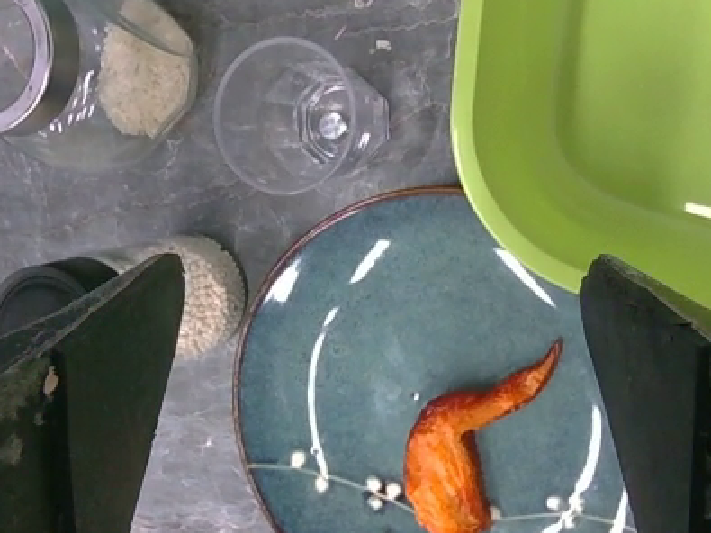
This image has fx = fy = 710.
To reach the blue-grey plate @ (398, 307), which way would the lime-green tub @ (710, 90) need to slide across the image, right or left?
Left.
Given the lime-green tub @ (710, 90), is the blue-grey plate @ (398, 307) down or up from it in the picture?
Down.
